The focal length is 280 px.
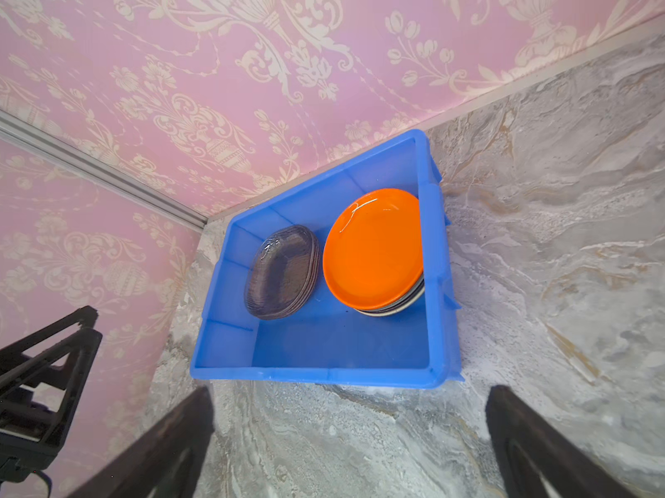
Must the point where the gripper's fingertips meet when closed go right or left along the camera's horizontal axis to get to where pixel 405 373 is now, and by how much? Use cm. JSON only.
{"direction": "right", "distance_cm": 5.2}

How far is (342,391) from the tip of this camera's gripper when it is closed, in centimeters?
28.5

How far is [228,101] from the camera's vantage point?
48.5 cm

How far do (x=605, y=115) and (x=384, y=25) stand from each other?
0.266m

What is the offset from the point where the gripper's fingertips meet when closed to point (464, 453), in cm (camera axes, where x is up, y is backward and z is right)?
(-12.6, -15.7, 11.6)

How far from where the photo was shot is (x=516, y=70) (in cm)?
36.4

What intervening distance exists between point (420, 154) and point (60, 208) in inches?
31.07

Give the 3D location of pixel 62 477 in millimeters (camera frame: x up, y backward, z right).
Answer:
(-429, -604, -539)

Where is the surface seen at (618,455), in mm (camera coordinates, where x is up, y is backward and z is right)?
(-140, -193, 206)

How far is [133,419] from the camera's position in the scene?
70.3 cm

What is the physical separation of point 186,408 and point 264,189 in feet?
2.139

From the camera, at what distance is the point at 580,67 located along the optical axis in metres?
0.307

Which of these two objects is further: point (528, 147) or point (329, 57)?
point (329, 57)

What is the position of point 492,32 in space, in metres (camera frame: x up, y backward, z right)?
(0.251, -0.328, 0.197)

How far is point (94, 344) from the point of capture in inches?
9.78

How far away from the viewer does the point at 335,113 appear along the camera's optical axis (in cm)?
47.0

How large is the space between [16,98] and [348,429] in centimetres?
80.6

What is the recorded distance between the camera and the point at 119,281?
2.366 ft

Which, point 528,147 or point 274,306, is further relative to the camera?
point 274,306

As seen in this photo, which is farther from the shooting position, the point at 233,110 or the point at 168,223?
the point at 168,223

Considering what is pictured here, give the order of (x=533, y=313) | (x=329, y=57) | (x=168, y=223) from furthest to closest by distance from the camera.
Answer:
(x=168, y=223) > (x=329, y=57) > (x=533, y=313)

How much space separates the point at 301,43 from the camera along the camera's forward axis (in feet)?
1.240

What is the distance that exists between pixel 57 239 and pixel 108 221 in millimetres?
98

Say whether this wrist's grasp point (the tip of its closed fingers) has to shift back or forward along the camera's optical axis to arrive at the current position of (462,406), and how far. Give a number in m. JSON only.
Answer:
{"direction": "forward", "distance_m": 0.170}

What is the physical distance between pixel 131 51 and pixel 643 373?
686 mm

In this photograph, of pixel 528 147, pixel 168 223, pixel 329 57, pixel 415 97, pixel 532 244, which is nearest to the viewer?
pixel 532 244

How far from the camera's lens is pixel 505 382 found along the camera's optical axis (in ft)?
0.824
